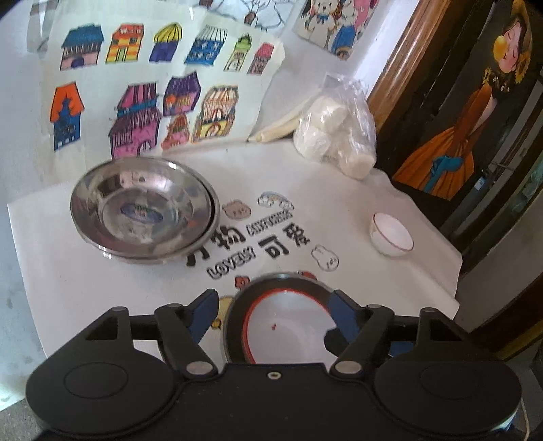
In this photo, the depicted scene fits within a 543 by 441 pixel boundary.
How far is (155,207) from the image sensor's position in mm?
272

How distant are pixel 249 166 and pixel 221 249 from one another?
0.195m

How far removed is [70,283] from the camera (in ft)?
0.580

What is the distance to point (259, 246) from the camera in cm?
30.9

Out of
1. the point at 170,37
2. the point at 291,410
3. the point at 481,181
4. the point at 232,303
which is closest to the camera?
the point at 291,410

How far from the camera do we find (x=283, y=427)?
0.133ft

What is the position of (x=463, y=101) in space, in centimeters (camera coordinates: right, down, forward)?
(76.6, -53.8, 70.9)

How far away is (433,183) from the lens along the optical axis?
1055 millimetres

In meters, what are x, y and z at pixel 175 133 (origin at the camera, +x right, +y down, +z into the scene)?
(-0.149, -0.152, 0.342)

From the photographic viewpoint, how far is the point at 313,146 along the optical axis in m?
0.510

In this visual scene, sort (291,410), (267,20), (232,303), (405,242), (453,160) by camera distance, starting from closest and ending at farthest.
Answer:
1. (291,410)
2. (232,303)
3. (267,20)
4. (405,242)
5. (453,160)

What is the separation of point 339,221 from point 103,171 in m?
0.360

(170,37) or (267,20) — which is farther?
(267,20)

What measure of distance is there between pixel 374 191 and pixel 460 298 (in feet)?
4.486

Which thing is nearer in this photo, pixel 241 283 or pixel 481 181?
pixel 241 283

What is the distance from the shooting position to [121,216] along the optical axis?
24.1cm

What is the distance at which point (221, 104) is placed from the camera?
37.1cm

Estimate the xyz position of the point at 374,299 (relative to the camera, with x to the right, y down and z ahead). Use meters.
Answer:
(0.137, 0.088, 0.319)

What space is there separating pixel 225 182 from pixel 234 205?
0.049 meters

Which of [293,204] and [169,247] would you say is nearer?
[169,247]

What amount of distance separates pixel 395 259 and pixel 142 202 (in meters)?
0.397

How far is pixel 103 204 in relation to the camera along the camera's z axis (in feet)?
0.772

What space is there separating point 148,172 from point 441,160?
3.828ft
